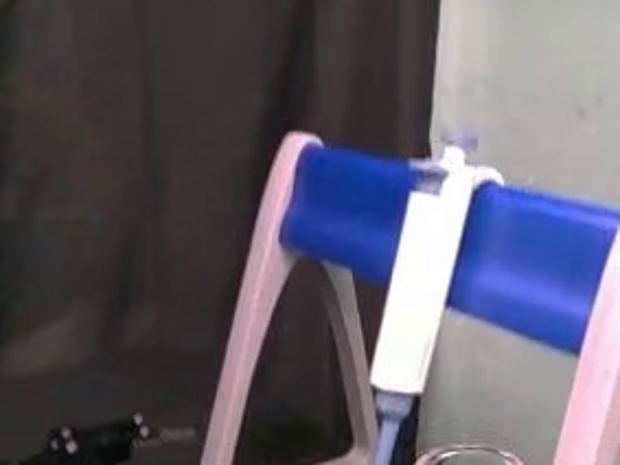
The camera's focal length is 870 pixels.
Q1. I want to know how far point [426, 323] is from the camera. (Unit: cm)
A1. 44.2cm

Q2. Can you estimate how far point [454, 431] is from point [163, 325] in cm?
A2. 38.6cm

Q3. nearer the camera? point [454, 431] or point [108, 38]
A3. point [108, 38]

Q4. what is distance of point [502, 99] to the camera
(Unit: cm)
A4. 93.7cm

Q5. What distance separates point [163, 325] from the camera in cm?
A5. 96.6cm

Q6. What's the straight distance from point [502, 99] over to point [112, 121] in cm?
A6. 40.9cm

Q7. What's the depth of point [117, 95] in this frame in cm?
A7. 87.1cm

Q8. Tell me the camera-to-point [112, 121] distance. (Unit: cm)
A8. 87.4cm

